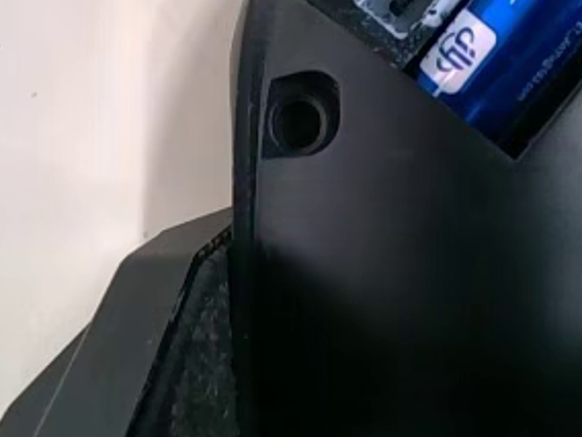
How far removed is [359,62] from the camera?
0.268ft

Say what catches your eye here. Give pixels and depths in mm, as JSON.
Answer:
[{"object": "small blue silver-tipped battery", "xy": [556, 11], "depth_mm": 76}]

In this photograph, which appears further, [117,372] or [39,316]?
[39,316]

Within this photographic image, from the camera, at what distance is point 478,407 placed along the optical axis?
0.08 m

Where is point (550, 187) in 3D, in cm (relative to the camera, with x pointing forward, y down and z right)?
(8.1, -0.3, 2.7)

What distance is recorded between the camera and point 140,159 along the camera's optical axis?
107 millimetres

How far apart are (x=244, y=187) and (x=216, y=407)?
22mm

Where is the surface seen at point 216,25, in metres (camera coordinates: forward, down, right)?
(0.106, -0.025, -0.009)

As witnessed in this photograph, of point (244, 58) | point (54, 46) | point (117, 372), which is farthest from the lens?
point (54, 46)

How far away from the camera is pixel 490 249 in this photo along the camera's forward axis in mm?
81

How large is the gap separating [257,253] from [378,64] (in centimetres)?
2.3

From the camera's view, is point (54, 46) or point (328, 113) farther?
point (54, 46)

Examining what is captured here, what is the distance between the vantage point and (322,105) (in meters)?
0.08

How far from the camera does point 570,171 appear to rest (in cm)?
8.1

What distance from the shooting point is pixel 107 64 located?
0.11 meters

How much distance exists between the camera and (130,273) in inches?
3.13
